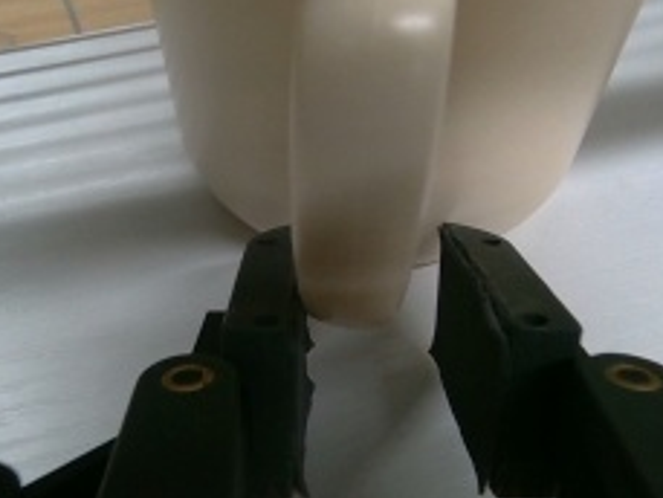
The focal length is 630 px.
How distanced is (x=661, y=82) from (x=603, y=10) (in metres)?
0.08

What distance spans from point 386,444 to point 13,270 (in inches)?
3.18

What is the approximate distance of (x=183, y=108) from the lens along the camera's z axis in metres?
0.10

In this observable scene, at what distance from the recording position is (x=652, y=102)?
0.497ft

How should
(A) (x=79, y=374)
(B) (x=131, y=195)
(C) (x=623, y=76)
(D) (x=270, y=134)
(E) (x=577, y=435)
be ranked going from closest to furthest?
(E) (x=577, y=435), (D) (x=270, y=134), (A) (x=79, y=374), (B) (x=131, y=195), (C) (x=623, y=76)

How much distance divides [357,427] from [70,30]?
0.476ft

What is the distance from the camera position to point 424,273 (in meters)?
0.11

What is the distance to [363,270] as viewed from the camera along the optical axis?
73 mm

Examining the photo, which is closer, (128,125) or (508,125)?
(508,125)

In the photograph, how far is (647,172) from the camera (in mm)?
140

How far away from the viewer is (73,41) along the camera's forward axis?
16.0 centimetres

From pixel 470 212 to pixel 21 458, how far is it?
0.09 metres

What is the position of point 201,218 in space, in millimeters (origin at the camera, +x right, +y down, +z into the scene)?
(-28, -6, 132)

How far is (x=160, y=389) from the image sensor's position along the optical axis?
65 mm

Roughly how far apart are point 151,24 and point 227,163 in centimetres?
8.8

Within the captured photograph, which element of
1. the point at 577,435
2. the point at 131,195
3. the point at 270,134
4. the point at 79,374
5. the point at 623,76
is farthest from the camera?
the point at 623,76

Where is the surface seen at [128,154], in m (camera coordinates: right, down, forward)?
(-0.046, -0.021, 0.141)

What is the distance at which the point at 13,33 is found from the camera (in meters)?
0.18

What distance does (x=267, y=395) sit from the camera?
2.85 inches

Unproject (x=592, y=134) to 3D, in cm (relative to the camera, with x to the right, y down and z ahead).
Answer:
(6.0, -2.6, 14.6)

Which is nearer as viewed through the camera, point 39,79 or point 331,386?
point 331,386
